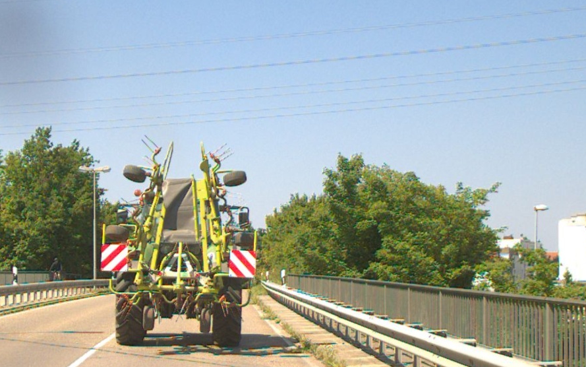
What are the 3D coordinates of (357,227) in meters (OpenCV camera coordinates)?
(2.59, 1.71, 43.57)

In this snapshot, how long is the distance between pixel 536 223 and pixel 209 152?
30203 millimetres

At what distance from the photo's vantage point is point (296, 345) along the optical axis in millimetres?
19715

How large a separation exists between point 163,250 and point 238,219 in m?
2.51

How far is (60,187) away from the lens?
238 ft

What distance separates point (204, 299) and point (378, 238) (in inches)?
1126

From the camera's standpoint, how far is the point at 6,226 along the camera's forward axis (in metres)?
63.4

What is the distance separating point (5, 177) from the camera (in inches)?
3037

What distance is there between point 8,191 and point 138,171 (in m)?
56.8

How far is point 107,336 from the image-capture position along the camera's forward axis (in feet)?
69.3

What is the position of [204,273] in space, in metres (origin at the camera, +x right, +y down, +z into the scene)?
(-1.45, 1.40, 17.33)

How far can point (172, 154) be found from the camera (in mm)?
18339

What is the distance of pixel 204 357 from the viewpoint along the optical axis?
1699 centimetres

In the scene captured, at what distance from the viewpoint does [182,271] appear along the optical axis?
1698 centimetres

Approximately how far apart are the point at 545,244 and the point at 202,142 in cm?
2378

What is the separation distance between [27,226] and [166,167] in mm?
49687

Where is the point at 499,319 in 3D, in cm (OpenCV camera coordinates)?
(259, 164, 1363)

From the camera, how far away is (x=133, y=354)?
56.6ft
